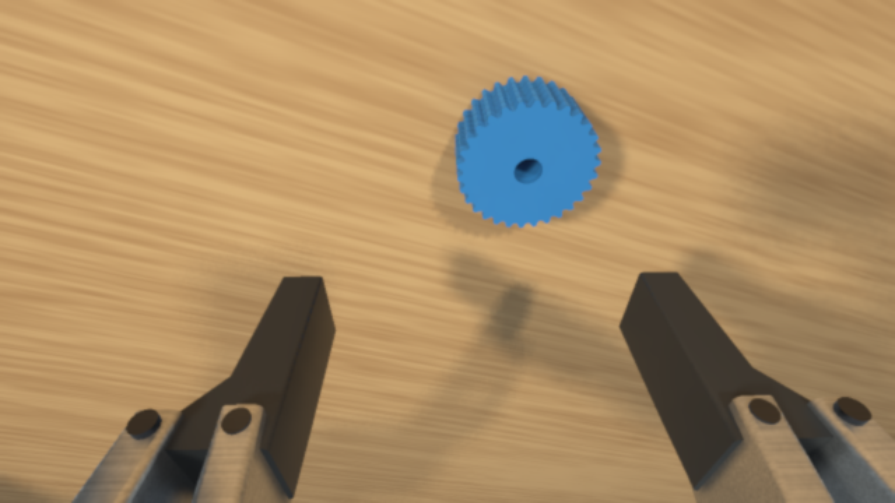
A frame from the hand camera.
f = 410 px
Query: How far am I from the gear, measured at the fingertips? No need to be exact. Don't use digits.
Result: forty-five millimetres
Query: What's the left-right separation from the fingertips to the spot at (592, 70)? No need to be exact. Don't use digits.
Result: thirty-four millimetres to the right
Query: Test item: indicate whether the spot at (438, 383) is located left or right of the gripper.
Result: left
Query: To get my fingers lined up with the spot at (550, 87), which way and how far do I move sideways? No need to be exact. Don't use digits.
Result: twenty-two millimetres to the right
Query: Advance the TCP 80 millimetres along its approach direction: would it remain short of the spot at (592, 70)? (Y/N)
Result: N
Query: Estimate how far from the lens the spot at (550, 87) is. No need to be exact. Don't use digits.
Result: one hundred eighteen millimetres
